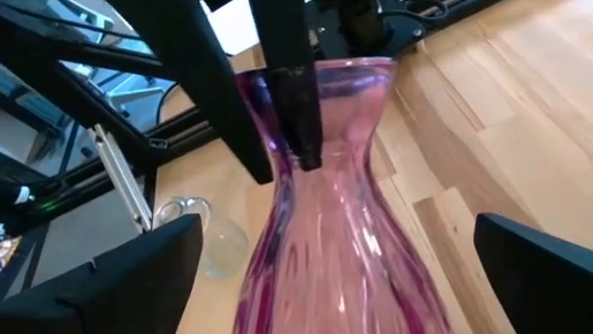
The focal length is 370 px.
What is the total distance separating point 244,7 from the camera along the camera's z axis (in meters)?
0.76

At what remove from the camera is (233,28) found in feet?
2.38

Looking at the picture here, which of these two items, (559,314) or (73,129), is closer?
(559,314)

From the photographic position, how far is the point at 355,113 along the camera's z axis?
8.1 centimetres

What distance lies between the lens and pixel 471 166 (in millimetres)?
355

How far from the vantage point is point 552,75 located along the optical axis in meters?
0.37

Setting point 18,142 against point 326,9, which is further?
point 18,142

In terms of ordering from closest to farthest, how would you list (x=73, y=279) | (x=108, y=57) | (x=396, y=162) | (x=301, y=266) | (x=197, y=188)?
1. (x=73, y=279)
2. (x=301, y=266)
3. (x=396, y=162)
4. (x=108, y=57)
5. (x=197, y=188)

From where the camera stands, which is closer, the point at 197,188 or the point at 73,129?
the point at 197,188

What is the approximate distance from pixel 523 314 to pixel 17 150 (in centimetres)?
297.1

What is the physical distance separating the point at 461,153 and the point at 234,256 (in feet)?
0.85

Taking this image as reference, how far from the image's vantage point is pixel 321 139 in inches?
3.24

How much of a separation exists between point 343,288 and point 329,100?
0.137 feet

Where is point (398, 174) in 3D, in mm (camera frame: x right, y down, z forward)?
(107, 8, 385)

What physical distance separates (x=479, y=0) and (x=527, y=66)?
127 millimetres

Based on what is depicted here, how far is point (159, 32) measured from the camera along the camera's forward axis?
74 millimetres

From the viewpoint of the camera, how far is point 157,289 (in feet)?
0.26

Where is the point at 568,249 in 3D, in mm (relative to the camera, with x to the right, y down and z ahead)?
(58, 18, 78)

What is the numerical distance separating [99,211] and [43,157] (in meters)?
2.44

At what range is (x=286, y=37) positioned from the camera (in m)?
0.08

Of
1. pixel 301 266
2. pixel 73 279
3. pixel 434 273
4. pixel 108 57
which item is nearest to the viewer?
pixel 73 279

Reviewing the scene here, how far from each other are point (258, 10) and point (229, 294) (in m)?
0.36

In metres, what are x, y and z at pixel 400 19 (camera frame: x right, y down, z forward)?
(0.135, -0.192, 0.477)
